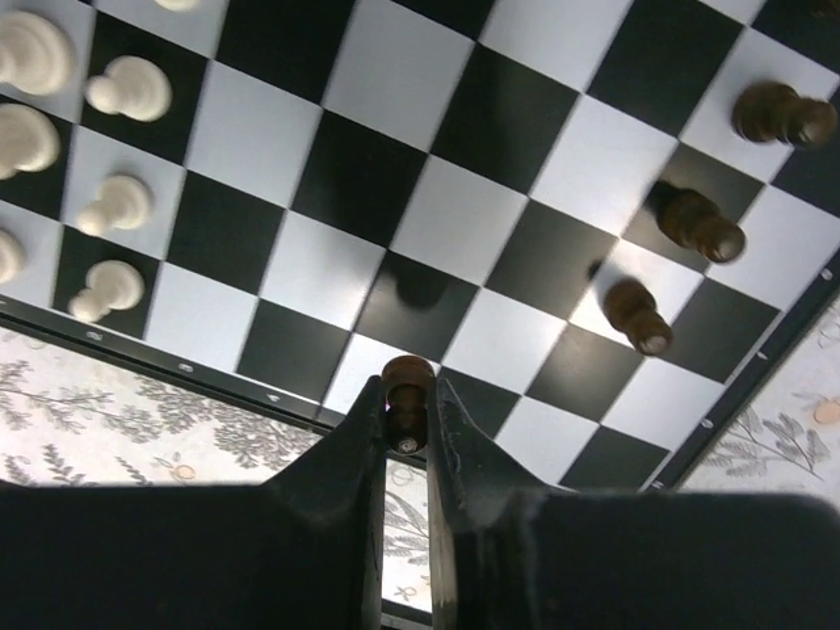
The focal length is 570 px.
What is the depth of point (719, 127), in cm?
15.9
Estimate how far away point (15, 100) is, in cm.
15.6
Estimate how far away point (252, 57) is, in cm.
15.1
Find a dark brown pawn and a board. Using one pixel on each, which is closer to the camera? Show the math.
Dark brown pawn: at (792, 118), depth ≈ 13.6 cm
Board: at (402, 158), depth ≈ 16.3 cm
Comparison: 13.6 < 16.3
Closer: dark brown pawn
